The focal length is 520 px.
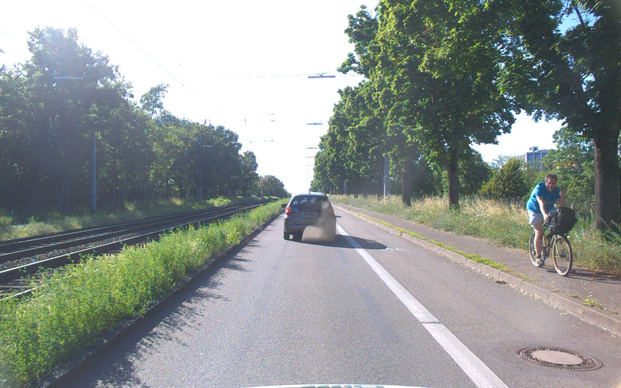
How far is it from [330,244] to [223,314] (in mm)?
9059

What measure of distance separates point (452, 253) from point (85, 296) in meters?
9.87

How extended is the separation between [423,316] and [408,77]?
56.0 ft

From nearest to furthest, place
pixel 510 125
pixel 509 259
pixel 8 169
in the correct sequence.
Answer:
pixel 509 259 → pixel 510 125 → pixel 8 169

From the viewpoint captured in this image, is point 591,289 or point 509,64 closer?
point 591,289

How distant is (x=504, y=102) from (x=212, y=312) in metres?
21.1

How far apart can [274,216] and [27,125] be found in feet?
59.6

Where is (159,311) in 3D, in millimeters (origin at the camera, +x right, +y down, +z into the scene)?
(-1901, 1402, 6351)

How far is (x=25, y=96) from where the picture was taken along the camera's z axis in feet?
127

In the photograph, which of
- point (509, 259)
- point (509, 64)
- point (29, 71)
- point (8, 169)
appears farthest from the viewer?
point (8, 169)

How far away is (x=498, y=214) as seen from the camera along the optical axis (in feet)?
55.3

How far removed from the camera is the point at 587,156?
2690 inches

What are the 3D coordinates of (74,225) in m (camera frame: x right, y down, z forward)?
(-10.24, 1.42, 22.18)

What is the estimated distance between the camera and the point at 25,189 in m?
46.3

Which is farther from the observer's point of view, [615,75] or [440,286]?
[615,75]

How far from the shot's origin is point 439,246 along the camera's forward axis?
14503 millimetres

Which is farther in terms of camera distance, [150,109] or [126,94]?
[150,109]

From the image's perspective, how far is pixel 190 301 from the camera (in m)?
7.39

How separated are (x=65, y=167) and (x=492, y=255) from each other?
34182 millimetres

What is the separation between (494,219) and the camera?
52.9 feet

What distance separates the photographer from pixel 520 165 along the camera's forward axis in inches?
2759

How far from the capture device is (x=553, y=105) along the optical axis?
40.1 feet

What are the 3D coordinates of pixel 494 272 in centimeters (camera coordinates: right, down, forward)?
(352, 152, 1025)
